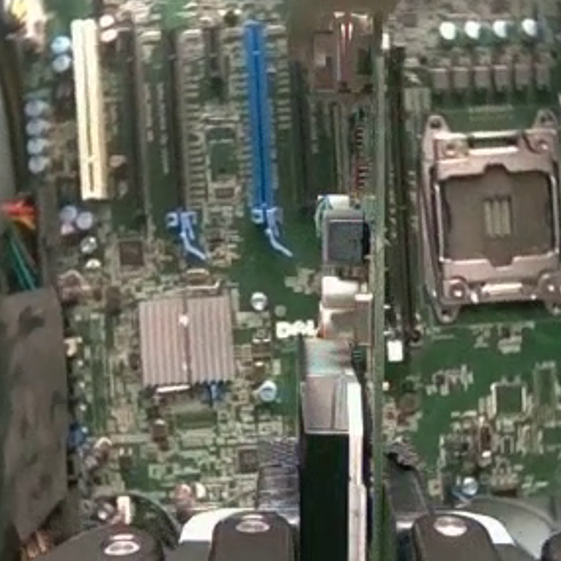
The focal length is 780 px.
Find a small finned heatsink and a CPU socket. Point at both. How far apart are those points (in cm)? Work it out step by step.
Small finned heatsink: at (187, 342), depth ≈ 37.7 cm
CPU socket: at (497, 220), depth ≈ 38.4 cm
Gap in the image plane ≈ 16.4 cm
Depth gap = 38.4 − 37.7 = 0.7 cm
Straight-line distance = √(gap in the image plane² + depth gap²) = √(16.4² + 0.7²) = 16.4 cm
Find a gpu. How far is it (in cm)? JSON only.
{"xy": [336, 475], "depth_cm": 12.4}
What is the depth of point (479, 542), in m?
0.103
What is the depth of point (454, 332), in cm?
38.6
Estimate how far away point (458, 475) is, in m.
0.387
